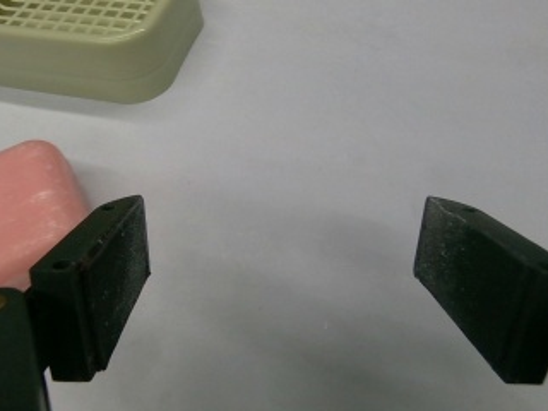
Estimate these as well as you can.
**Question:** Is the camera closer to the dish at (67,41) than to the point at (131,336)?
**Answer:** no

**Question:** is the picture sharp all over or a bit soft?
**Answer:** it's a bit soft and grainy, though the main shapes are still easy to make out.

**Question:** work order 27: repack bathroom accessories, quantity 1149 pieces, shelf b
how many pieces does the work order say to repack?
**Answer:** it says 1149 pieces.

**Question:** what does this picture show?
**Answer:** a gripper's two black jaws over a pale surface, with a pink bar-like block at the left and part of a pale green holder with a grid top in the upper left corner.

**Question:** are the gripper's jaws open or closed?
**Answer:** they're open, with a wide gap between them.

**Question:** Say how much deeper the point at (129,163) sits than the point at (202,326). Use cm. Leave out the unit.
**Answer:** 4

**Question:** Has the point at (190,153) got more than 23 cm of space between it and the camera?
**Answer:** no

